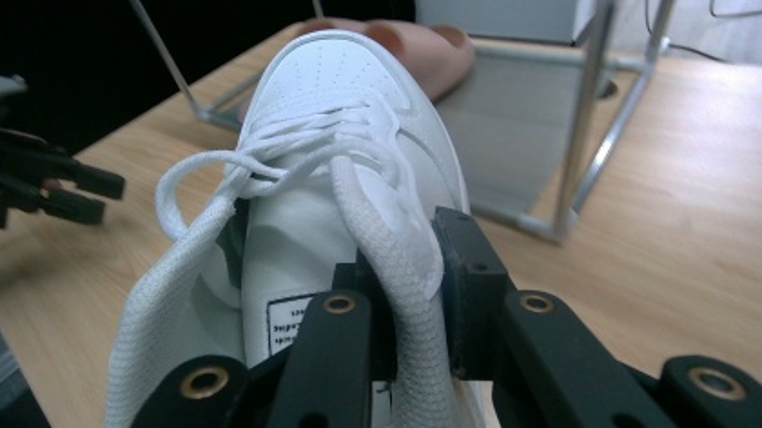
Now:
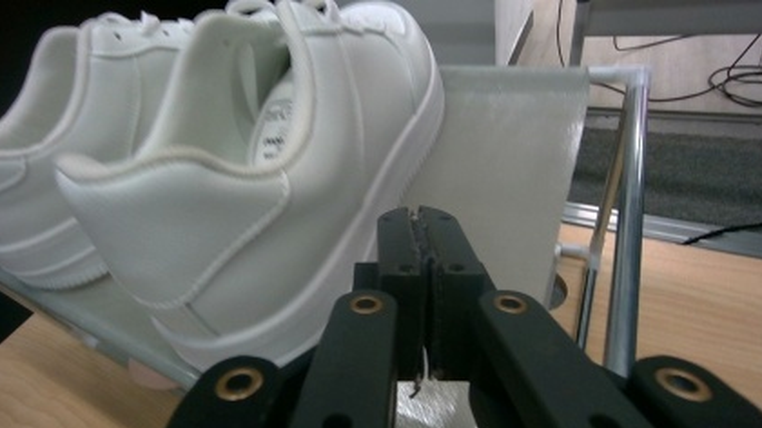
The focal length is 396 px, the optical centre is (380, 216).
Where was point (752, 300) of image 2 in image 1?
out of view
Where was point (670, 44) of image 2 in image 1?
out of view
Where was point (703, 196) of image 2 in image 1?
out of view
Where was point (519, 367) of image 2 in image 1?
on the gripper
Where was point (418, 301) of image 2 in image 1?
on the gripper
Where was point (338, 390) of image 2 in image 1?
on the gripper
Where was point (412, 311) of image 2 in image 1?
on the gripper
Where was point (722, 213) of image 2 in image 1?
out of view
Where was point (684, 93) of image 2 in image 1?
out of view
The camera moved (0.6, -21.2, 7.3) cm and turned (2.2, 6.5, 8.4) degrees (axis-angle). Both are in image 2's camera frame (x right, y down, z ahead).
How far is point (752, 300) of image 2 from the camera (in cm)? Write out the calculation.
Match in image 1: out of view, so can't triangulate
Estimated depth ≈ 31.8 cm
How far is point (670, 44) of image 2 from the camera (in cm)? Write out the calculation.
Match in image 1: out of view, so can't triangulate
Estimated depth ≈ 174.9 cm
